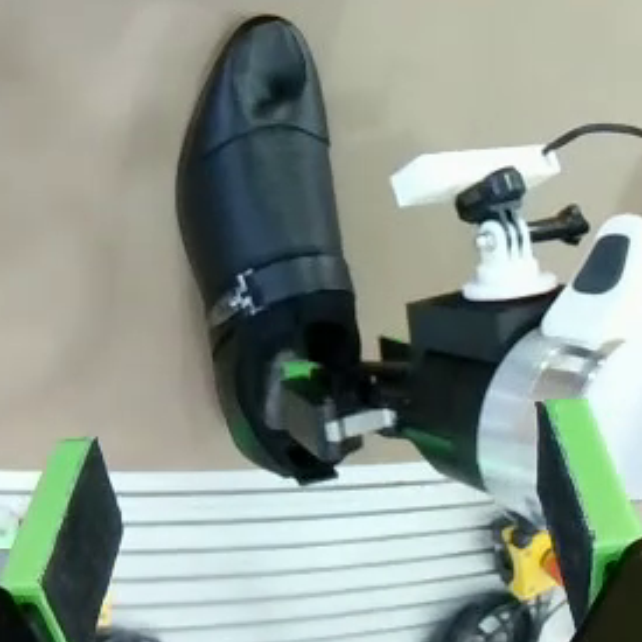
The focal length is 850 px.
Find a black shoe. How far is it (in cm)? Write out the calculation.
Location: (257, 218)
Opposite edges: (192, 263), (340, 240)
Apparent size = √((340 − 192)² + (263 − 240)²) = 150 px
Physical size ≈ 8.8 cm
Depth = focal length × physical size ÷ apparent size = 850 × 8.8 ÷ 150 = 49.9 cm
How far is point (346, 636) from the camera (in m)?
0.81
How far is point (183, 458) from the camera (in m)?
0.55
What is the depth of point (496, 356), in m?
0.33
